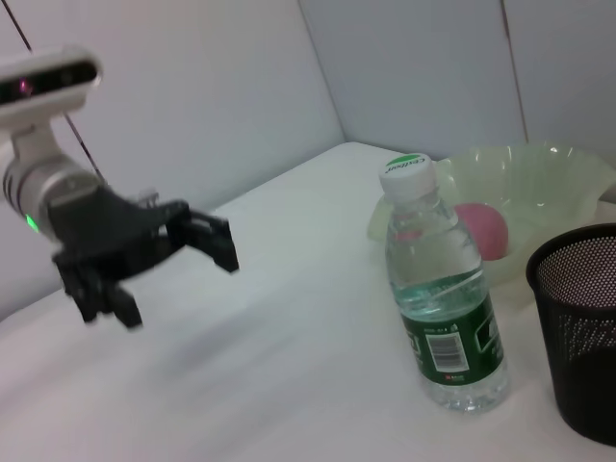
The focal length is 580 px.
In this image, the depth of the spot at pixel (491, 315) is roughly 37.7 centimetres.
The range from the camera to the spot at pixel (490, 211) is 51.5 centimetres.
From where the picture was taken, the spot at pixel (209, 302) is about 65.6 centimetres away.
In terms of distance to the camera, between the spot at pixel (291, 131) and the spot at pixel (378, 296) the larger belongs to the spot at pixel (291, 131).
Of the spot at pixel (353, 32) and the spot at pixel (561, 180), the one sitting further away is the spot at pixel (353, 32).
